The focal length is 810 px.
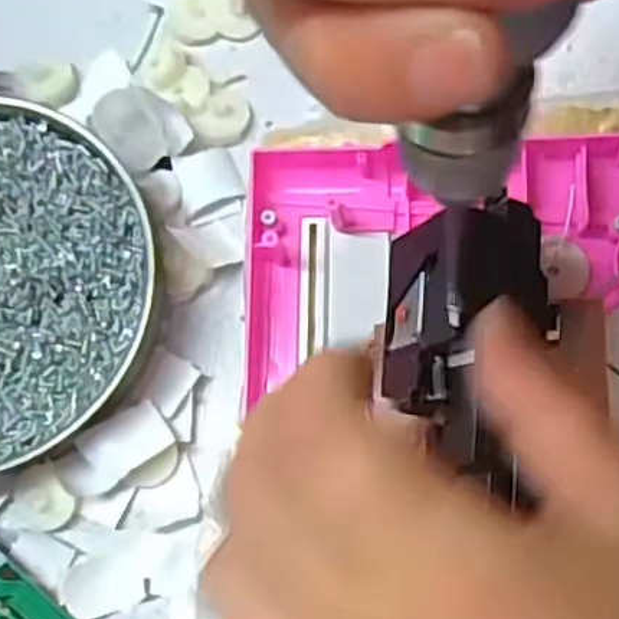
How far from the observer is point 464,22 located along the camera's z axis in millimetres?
90

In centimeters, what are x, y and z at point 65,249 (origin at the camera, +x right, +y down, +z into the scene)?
(-8.7, -1.9, 32.0)

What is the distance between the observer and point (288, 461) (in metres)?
0.161

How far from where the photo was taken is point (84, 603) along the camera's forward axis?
0.285 metres

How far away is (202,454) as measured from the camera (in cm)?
29.7

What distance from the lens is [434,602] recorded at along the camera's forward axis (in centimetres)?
13.4

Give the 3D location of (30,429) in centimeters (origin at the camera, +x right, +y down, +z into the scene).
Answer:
(-9.6, 4.4, 29.7)

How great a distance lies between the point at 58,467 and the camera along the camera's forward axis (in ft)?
0.969

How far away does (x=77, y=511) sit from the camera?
0.975ft

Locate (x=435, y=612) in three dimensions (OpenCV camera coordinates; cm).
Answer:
(2.2, 5.3, 13.4)

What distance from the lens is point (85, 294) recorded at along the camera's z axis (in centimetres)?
31.6

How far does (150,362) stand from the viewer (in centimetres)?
30.8

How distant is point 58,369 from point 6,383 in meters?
0.020

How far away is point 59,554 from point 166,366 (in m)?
0.076
